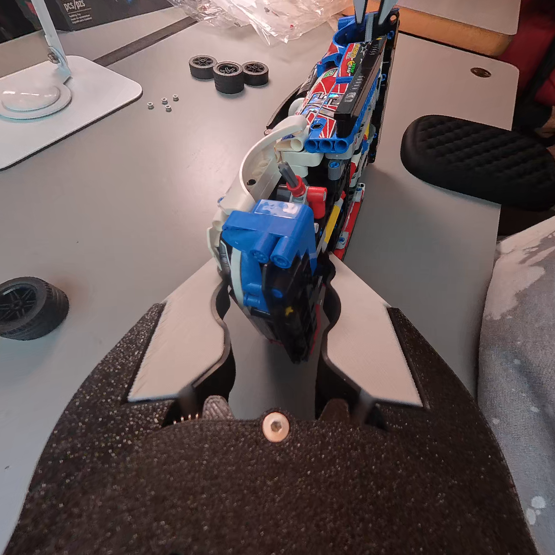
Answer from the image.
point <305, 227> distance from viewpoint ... 0.081 metres
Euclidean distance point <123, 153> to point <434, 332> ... 0.374 metres
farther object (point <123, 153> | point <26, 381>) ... point <123, 153>
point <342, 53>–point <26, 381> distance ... 0.311 metres
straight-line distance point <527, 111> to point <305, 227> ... 1.254 metres
